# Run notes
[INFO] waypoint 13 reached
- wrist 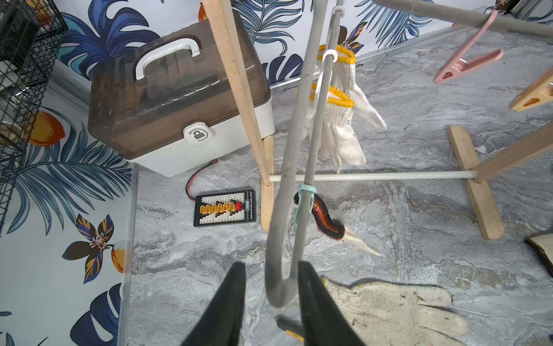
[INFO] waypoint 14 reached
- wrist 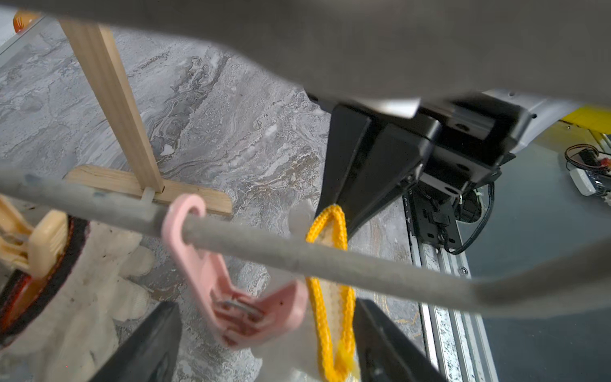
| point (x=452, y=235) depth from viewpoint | 47.5 centimetres |
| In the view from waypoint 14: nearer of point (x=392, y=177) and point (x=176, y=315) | point (x=176, y=315) |
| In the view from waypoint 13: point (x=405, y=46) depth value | 56.0 centimetres |
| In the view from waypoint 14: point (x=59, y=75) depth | 39.1 centimetres |
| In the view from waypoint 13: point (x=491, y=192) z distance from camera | 37.5 centimetres |
